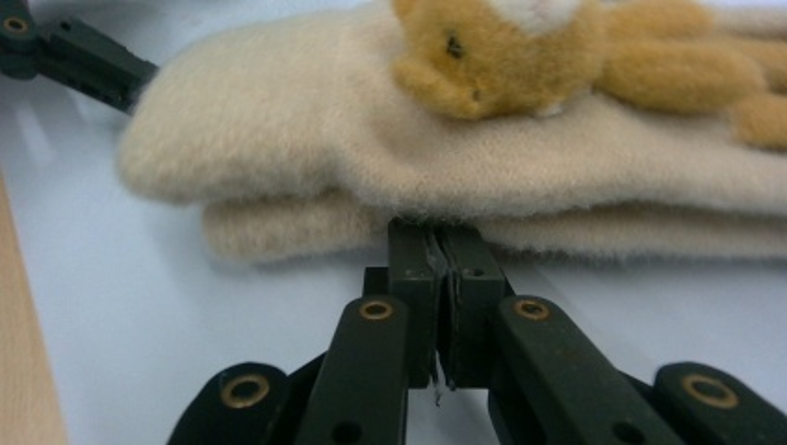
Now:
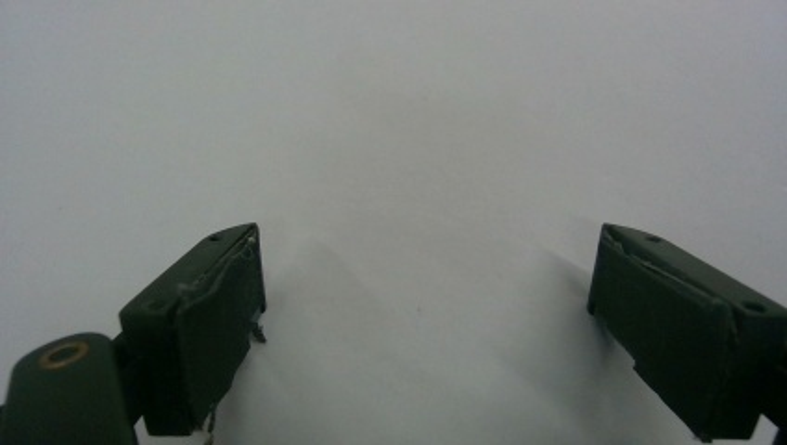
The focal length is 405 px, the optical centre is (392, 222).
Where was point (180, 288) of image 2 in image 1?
on the gripper
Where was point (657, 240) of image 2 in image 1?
on the gripper
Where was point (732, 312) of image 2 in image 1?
on the gripper
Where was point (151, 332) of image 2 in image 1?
on the gripper
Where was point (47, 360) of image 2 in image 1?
on the gripper
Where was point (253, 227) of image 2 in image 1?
on the gripper
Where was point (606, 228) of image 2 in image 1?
on the gripper
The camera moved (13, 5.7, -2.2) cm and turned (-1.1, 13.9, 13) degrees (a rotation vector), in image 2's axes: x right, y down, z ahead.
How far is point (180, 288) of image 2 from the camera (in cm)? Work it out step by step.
In image 1: it moves with the camera, so can't triangulate
Estimated depth: about 6.4 cm
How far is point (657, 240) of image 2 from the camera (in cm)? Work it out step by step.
In image 1: it moves with the camera, so can't triangulate
Estimated depth: about 8.0 cm
